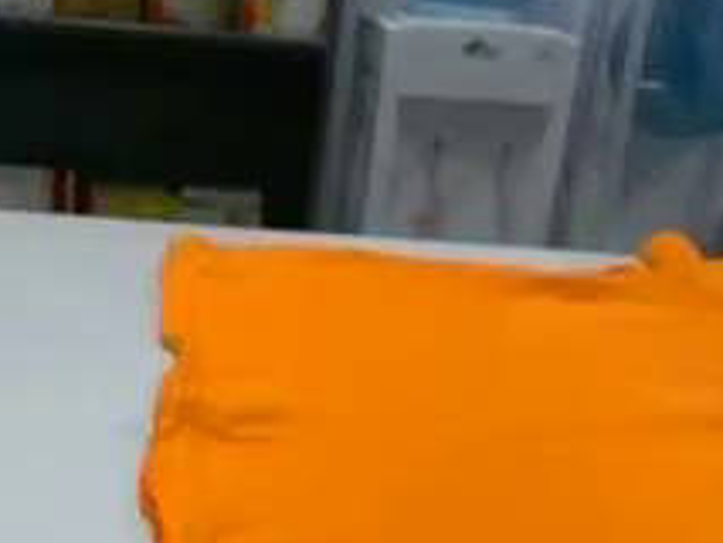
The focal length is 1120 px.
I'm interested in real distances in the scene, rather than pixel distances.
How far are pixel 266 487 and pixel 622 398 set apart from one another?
0.695ft

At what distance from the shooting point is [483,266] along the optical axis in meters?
0.746

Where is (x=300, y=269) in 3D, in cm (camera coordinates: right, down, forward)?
(-4.0, 0.0, 69.6)

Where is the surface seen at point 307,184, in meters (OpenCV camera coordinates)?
(-0.109, -0.159, 2.140)

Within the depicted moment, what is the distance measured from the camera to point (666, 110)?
6.249 feet

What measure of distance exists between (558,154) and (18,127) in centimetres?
96.7

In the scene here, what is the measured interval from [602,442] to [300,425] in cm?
13.3

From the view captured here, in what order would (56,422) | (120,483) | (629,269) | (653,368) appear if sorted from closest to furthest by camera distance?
(120,483)
(56,422)
(653,368)
(629,269)

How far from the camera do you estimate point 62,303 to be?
610mm

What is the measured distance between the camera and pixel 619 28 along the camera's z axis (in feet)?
6.520

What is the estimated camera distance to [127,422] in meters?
0.472

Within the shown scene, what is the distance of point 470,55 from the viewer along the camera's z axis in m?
1.748

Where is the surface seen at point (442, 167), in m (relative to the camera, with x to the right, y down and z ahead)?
(0.118, -0.157, 1.814)

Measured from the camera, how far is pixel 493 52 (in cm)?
175.2

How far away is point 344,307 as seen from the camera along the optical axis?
2.095 ft

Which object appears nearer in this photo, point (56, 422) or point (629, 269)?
point (56, 422)

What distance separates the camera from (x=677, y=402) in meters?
0.564

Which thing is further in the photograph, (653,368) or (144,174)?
(144,174)

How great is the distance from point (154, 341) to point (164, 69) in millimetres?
1559

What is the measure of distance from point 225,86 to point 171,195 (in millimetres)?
223

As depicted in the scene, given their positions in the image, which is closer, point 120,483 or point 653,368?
point 120,483

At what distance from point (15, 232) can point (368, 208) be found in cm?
110.3

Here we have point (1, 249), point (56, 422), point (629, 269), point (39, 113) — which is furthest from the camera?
point (39, 113)
